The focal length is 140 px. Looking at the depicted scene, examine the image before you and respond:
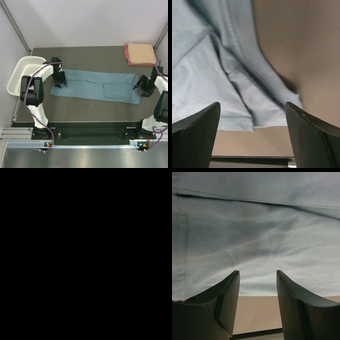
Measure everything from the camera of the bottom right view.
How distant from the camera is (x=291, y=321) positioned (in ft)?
0.272

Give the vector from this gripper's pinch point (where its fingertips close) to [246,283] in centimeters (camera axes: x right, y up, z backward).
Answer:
(-1.5, -2.0, -4.3)

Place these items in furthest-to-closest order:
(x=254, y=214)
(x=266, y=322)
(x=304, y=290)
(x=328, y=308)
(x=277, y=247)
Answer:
(x=266, y=322) → (x=277, y=247) → (x=254, y=214) → (x=304, y=290) → (x=328, y=308)

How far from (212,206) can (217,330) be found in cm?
8.4

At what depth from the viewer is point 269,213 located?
12.2 centimetres

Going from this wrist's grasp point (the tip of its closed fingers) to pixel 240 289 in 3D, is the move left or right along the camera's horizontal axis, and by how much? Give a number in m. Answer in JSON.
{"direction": "left", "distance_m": 0.024}

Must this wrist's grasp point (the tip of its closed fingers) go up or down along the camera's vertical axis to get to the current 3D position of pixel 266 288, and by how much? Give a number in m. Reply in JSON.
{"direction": "down", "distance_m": 0.030}

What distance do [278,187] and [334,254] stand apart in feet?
0.417

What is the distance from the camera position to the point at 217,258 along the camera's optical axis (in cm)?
14.8

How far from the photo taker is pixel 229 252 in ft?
0.481

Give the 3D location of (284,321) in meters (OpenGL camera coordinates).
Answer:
(0.022, -0.051, -0.105)

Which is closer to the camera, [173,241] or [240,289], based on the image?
[173,241]

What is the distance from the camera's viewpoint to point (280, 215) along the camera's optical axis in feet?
0.411

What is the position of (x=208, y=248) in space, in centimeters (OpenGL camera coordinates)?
(-4.7, 0.8, -13.6)

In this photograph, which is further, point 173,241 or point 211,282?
point 211,282

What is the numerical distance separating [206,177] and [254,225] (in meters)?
0.054

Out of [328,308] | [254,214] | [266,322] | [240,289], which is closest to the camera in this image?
[328,308]

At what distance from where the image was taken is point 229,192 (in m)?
0.100

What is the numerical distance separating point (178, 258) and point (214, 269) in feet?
0.133

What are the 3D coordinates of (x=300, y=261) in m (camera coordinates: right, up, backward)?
(0.059, -0.007, -0.179)

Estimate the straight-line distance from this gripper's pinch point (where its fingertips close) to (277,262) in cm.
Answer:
3.7

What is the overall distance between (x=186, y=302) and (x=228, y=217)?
77 millimetres

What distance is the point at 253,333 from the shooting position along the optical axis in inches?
14.32

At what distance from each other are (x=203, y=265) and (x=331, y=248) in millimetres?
158

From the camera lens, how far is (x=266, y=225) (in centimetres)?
13.1

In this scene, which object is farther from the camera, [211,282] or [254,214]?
[211,282]

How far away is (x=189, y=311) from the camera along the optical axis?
4.6 centimetres
